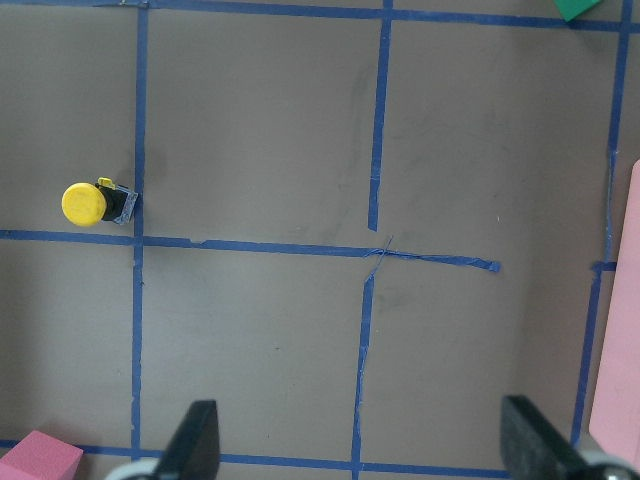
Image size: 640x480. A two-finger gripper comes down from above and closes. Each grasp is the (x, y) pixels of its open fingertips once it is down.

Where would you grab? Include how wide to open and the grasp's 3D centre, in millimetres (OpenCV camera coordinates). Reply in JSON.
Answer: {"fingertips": [[95, 172], [103, 233]], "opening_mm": 57, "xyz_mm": [-207, -36, 433]}

